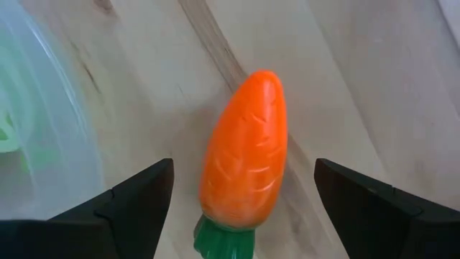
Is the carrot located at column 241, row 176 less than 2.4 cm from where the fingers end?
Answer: Yes.
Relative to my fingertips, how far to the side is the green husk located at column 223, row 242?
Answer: 0.013 m left.
